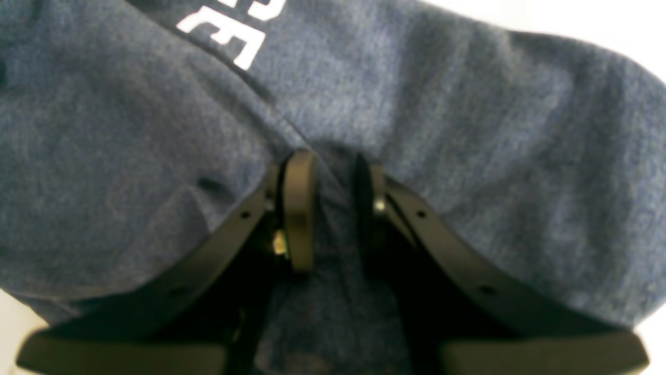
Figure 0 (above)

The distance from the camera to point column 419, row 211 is 0.078 m.
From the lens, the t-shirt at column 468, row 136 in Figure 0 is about 0.104 m away.
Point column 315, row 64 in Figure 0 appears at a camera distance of 0.113 m.
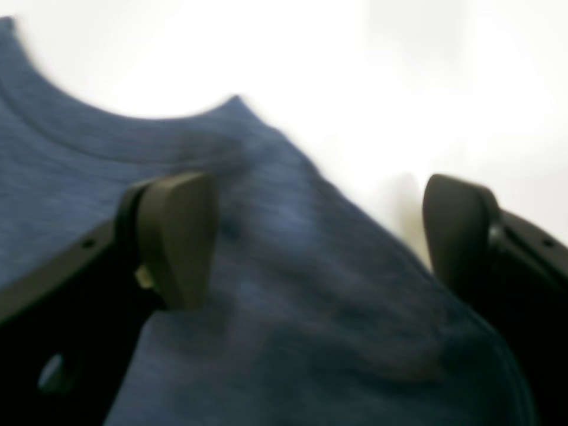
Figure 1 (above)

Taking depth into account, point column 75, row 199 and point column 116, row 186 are 0.015 m apart.
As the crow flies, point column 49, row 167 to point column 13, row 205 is 0.018 m.
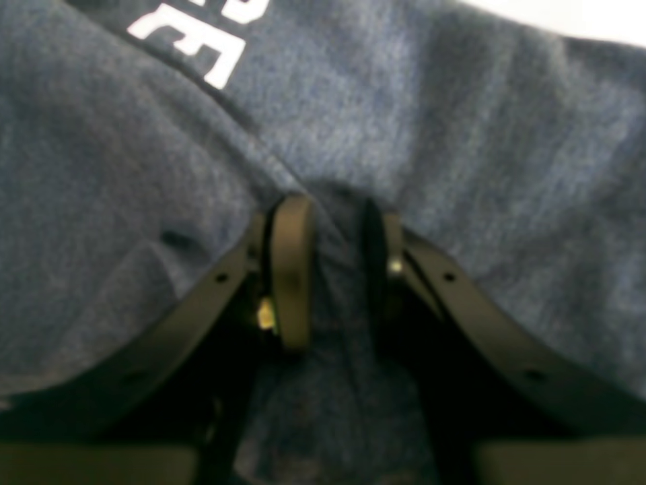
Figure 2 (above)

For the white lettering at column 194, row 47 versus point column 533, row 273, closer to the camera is point column 533, row 273.
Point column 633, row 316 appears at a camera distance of 0.092 m.
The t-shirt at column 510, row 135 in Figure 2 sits 0.106 m from the camera.
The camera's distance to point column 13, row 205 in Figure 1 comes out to 0.127 m.
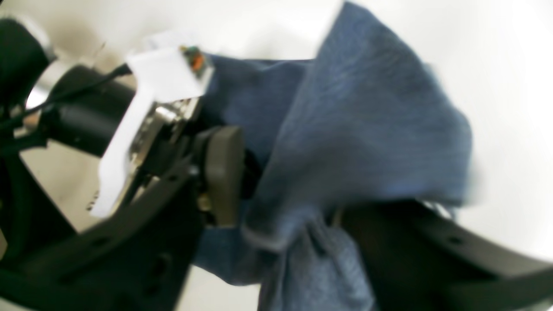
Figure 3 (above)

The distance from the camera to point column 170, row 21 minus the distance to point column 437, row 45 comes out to 0.056 m.
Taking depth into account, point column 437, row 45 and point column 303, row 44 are 0.130 m apart.
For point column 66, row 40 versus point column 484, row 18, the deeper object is point column 66, row 40.
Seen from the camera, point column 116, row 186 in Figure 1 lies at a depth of 0.125 m.
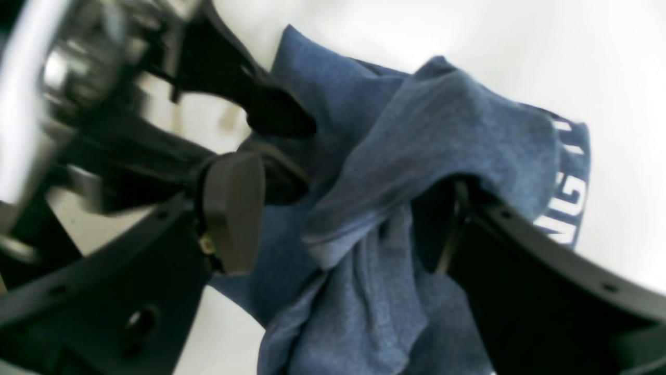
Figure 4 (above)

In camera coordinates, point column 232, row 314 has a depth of 0.247 m.
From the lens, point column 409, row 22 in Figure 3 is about 0.232 m away.
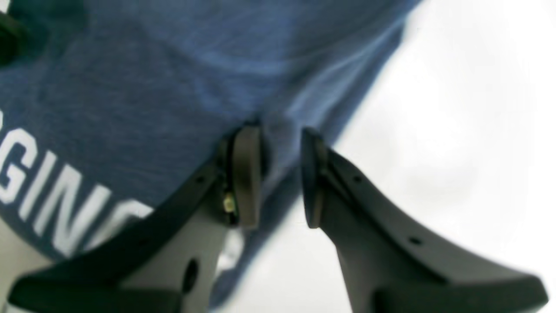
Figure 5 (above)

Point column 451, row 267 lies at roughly 0.048 m from the camera.
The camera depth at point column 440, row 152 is 0.145 m.
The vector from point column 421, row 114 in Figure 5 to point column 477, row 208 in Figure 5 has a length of 0.068 m.
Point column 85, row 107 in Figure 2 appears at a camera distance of 0.120 m.
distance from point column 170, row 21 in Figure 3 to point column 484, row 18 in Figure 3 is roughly 0.330 m
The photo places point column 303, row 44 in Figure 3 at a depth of 0.249 m.
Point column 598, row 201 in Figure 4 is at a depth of 0.211 m.
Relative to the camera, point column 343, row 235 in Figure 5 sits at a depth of 0.081 m.
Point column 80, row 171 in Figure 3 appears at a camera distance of 0.286 m.
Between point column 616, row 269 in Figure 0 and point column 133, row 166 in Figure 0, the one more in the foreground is point column 616, row 269 in Figure 0.
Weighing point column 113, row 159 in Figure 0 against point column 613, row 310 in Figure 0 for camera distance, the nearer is point column 613, row 310 in Figure 0.
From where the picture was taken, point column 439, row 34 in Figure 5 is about 0.147 m away.
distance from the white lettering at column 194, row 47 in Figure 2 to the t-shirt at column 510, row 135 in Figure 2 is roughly 0.105 m
